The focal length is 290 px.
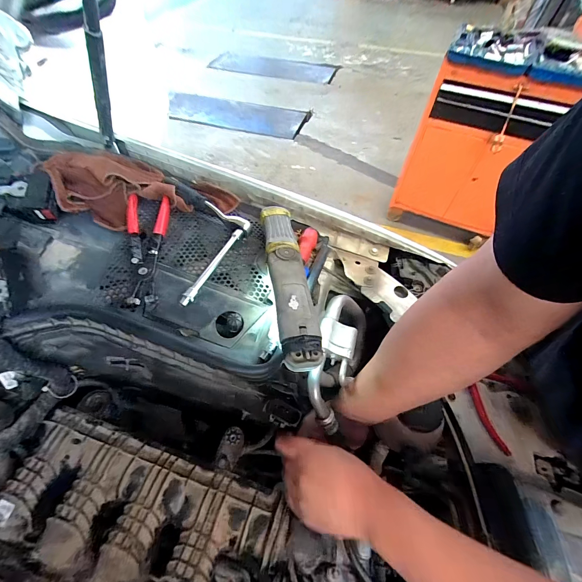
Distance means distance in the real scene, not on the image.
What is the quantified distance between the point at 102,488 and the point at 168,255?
0.35 meters

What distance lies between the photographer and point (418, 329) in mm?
328

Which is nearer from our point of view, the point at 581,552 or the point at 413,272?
the point at 581,552

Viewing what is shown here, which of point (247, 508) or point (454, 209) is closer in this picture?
point (247, 508)

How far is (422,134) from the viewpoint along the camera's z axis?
137.7cm

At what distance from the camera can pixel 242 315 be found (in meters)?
0.43

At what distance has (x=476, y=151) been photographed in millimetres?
1345

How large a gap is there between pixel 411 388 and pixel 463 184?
151.2cm

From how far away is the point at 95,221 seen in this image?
476 millimetres

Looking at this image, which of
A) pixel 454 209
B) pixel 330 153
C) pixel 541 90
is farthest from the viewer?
pixel 330 153

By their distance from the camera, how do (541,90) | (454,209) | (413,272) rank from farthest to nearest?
(454,209), (541,90), (413,272)

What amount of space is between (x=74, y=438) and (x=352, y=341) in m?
0.46

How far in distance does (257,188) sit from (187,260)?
247 mm

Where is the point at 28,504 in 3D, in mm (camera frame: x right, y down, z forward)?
(-371, 301, 406)

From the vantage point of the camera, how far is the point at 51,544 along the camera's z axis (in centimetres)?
37.8

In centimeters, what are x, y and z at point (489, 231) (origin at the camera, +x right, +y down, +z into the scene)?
(112.9, -33.8, 163.4)

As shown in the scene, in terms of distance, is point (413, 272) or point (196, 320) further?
point (413, 272)

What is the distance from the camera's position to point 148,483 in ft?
1.36

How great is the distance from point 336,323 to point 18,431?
52.0cm

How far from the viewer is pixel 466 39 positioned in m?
1.17

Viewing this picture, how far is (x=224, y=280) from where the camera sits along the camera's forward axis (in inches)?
17.81

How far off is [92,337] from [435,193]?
5.521ft

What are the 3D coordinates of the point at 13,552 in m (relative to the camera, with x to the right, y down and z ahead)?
(-0.380, 0.359, 0.395)
